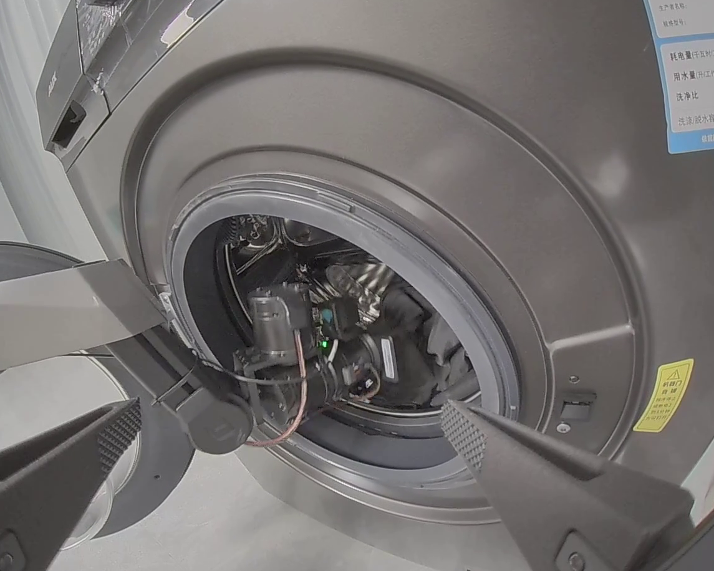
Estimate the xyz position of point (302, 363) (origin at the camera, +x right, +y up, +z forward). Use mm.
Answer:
(-44, -66, 269)

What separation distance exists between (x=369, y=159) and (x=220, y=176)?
107mm

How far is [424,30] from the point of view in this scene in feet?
0.314

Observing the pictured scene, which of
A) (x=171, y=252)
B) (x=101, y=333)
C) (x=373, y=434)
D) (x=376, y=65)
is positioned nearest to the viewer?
(x=376, y=65)

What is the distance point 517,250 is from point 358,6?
0.392 ft

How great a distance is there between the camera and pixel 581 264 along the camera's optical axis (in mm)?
128

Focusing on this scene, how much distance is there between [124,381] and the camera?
310 mm

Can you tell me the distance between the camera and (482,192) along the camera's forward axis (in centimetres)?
13.1

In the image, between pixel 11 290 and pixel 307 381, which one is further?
pixel 307 381

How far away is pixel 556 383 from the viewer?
17.0 cm

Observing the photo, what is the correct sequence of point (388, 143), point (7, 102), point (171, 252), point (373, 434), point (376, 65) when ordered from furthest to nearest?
1. point (7, 102)
2. point (373, 434)
3. point (171, 252)
4. point (388, 143)
5. point (376, 65)

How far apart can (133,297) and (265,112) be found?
16.4 centimetres

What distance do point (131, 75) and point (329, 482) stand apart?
0.472 m

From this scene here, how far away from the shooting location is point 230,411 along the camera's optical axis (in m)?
0.244

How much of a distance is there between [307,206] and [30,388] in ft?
1.214

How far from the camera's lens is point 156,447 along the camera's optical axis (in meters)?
0.350

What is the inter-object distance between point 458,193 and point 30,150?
2.599 meters

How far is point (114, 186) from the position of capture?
245mm

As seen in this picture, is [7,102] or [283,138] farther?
[7,102]

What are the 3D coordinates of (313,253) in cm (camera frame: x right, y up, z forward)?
(-8.1, 6.0, 60.6)

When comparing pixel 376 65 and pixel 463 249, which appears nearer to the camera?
pixel 376 65

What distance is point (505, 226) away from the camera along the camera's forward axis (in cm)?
13.5

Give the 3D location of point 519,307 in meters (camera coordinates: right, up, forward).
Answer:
(0.080, -0.012, 0.157)
